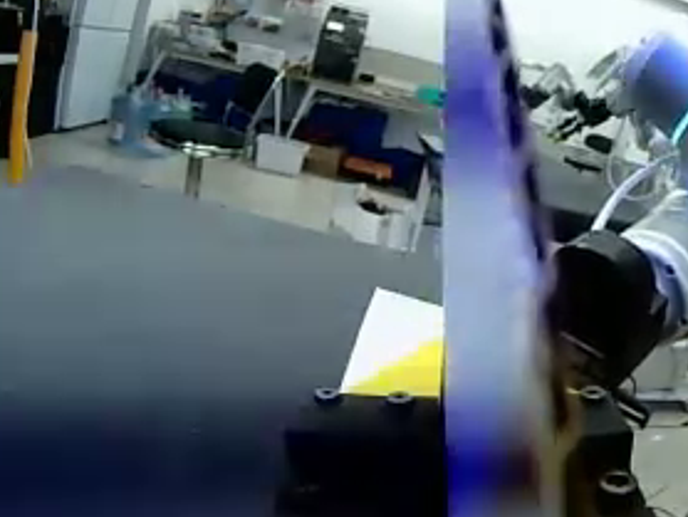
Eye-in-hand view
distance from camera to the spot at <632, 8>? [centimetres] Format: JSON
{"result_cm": 420.3}
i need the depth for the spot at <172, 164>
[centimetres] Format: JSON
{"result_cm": 366.2}
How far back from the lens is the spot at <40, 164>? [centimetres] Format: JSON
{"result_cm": 292.7}
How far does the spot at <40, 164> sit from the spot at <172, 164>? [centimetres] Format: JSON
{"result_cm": 102.6}
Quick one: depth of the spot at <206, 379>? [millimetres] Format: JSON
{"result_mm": 370}
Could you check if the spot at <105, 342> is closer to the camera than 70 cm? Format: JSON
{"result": true}
